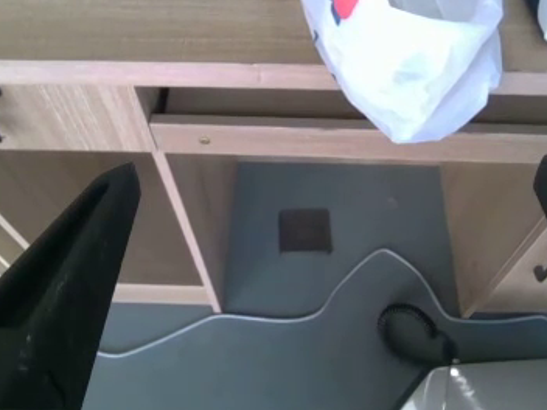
Which is nearest the camera out of the shopping bag located at 403,25 and the spot at pixel 216,367? Answer: the shopping bag located at 403,25
Estimate the camera's range to the shallow drawer located at 255,120. Answer: 53 centimeters
depth of the spot at pixel 381,319 Answer: 102 centimeters
What is the depth value of the spot at pixel 365,28? Answer: 34 centimeters
Depth ordering question: the spot at pixel 101,370 in front of the spot at pixel 381,38 relative to the camera? Answer: no
